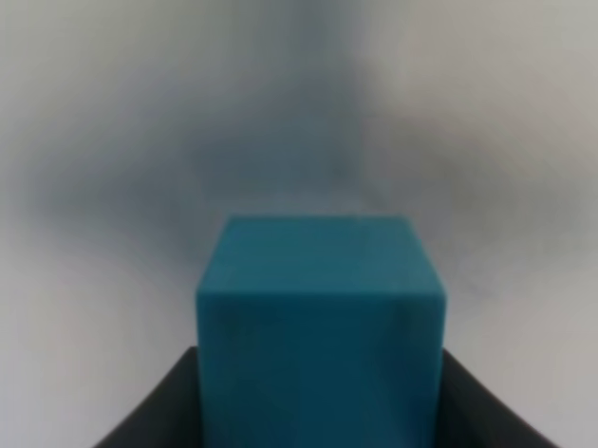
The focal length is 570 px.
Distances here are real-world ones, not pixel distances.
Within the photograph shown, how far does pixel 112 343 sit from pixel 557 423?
0.473 ft

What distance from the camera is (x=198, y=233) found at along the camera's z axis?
16.2cm

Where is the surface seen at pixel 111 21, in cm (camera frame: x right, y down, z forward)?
(-4.5, -4.8, 14.0)

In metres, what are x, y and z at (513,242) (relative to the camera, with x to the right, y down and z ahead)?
(0.061, 0.005, 0.163)

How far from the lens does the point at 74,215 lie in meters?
0.161

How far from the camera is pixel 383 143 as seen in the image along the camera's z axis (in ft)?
0.498

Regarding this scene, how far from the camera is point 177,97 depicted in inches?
5.79

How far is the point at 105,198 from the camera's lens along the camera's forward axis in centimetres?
15.9

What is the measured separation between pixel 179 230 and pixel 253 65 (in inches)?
1.98

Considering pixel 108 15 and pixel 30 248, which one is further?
pixel 30 248

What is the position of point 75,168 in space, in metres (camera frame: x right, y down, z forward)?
(-0.059, -0.015, 0.155)

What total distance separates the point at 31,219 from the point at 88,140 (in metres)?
0.029

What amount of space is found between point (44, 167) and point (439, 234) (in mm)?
109

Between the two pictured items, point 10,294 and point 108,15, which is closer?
point 108,15

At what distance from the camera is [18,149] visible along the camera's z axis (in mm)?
153

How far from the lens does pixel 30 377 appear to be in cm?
18.3

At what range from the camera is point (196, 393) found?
0.328ft

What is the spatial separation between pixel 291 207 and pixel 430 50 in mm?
54

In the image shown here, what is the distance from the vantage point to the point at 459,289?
169 millimetres

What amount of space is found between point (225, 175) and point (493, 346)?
0.097 meters

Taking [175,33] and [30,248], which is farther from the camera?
[30,248]
